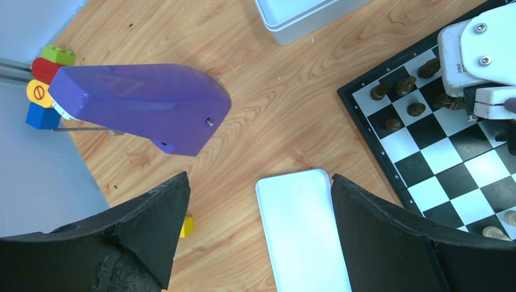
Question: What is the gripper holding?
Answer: The gripper's black fingers are open and not holding anything.

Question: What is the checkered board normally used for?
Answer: It is normally used for playing board games such as chess or checkers.

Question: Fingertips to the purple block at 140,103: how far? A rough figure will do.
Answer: 0.16m

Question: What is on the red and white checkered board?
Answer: The board is black and white; it has dark brown pieces on it.

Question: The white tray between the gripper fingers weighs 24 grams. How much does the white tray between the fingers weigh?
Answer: 24 grams

